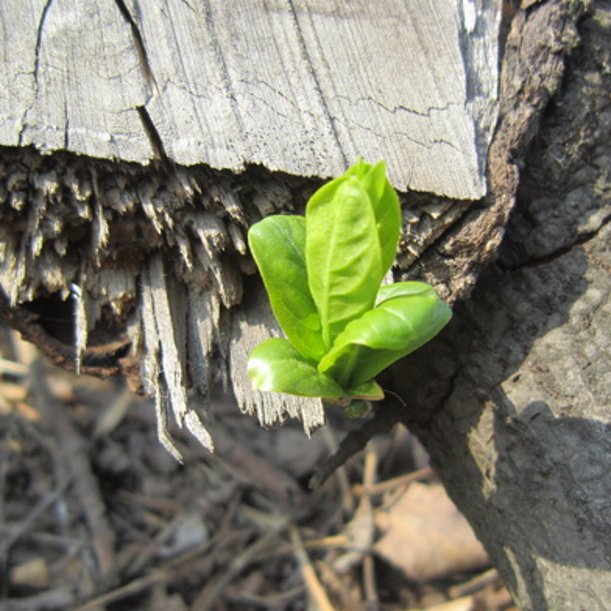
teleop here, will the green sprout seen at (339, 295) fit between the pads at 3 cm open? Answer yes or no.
no

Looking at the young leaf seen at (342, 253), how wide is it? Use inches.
I'd say 0.6 in.

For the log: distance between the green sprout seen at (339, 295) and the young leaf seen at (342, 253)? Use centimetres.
The distance is about 1.0 cm.

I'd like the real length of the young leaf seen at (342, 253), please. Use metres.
I make the young leaf seen at (342, 253) about 0.033 m.

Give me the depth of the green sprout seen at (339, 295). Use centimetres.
Close to 15.0 cm.

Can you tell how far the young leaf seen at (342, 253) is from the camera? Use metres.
Roughly 0.144 m.

